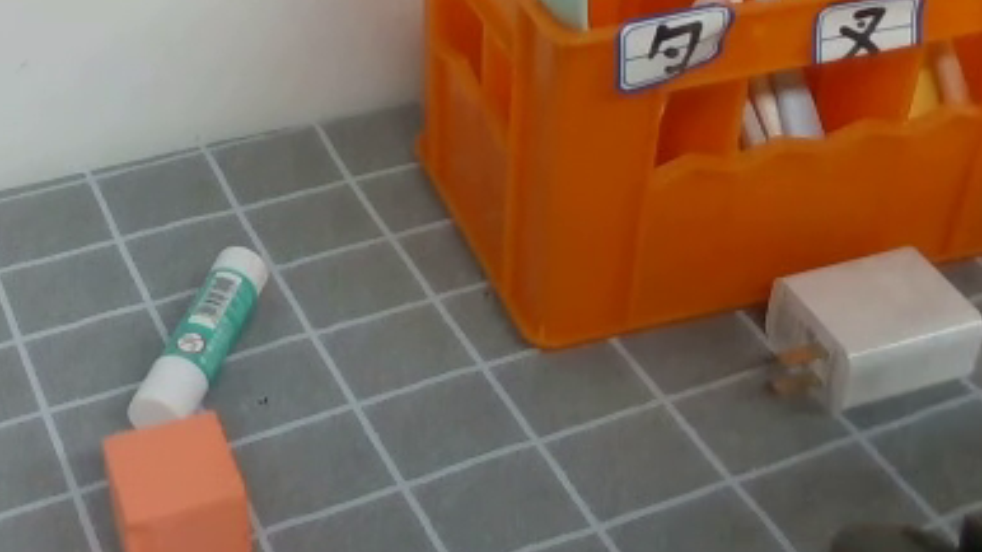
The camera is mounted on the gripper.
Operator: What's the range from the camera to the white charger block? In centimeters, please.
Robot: Approximately 51.7 cm.
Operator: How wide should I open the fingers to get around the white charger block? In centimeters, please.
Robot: I'd put it at 6.7 cm.
